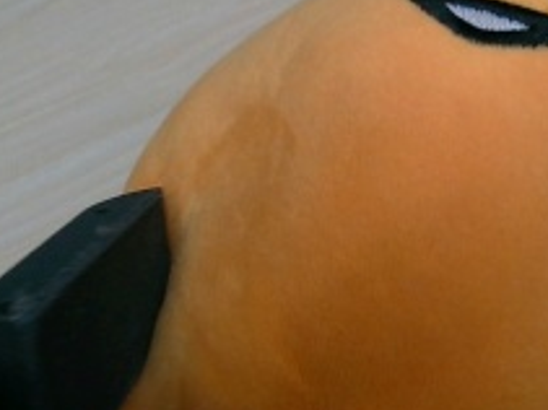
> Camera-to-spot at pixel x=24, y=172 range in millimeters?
235mm
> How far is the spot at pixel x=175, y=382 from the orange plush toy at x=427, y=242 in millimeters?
44mm
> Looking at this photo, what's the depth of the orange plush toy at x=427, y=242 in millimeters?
79mm
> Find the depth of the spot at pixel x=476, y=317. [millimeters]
79mm
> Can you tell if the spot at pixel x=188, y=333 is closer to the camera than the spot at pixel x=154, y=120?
Yep
